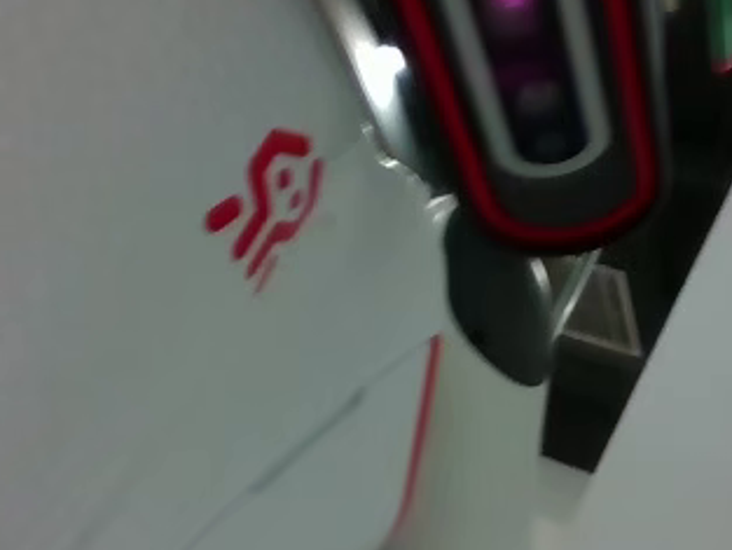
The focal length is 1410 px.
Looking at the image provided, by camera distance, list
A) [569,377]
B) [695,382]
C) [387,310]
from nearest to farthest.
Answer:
1. [387,310]
2. [695,382]
3. [569,377]

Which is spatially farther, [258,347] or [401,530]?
[401,530]

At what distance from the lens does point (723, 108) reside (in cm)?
385.6

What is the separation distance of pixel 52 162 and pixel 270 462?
0.386 ft

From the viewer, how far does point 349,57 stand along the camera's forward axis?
0.282m

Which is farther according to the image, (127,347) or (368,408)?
(368,408)

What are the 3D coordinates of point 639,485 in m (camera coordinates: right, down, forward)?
(0.167, 0.128, 0.851)

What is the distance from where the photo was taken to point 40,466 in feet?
0.821

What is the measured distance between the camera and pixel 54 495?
0.842 ft

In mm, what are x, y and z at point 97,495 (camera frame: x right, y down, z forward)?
(-50, 41, 267)

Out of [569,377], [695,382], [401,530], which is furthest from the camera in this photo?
[569,377]

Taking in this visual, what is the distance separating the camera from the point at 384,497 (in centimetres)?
39.9

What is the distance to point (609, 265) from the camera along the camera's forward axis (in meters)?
4.144

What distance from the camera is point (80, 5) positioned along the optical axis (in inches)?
8.81

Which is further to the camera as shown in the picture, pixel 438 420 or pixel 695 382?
pixel 695 382

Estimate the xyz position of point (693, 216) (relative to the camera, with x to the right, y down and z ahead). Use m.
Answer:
(0.915, -0.165, 3.938)

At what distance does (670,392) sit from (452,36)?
644 millimetres

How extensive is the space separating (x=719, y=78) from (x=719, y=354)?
3.060 m

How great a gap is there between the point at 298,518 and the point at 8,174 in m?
0.153

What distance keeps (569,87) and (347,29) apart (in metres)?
0.045

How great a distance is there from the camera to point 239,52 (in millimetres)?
253

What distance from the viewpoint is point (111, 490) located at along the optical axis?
0.271 m

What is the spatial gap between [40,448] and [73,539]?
0.026 meters
